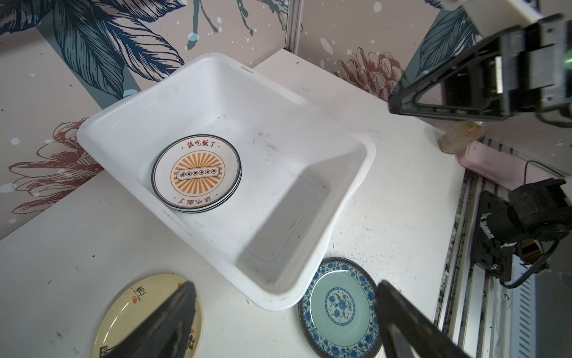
jaws right of the orange sunburst plate at (196,174)? Format: JSON -> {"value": true}
Do the jaws appear to the right of the pale yellow plate at (139,309)? Format: JSON -> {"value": true}
robot gripper, reach the pale yellow plate at (139,309): which vertical image direction? Format: JSON -> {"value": "down"}
